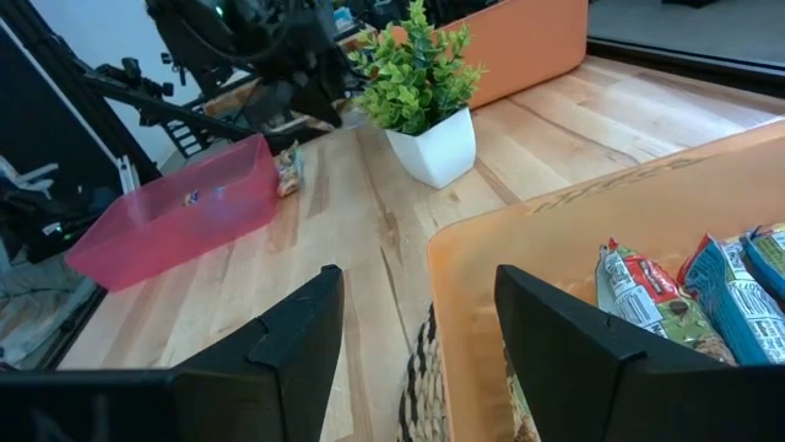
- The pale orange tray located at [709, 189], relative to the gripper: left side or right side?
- Right
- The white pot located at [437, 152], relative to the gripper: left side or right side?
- Right
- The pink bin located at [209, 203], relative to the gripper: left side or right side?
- Left
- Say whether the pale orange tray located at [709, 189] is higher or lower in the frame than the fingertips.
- Higher
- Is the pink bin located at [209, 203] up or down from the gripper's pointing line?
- Down
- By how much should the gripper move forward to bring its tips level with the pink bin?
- Around 350 mm
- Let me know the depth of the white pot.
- Around 385 mm
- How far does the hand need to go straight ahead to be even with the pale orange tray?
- Around 110 mm
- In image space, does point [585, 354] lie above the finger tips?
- No
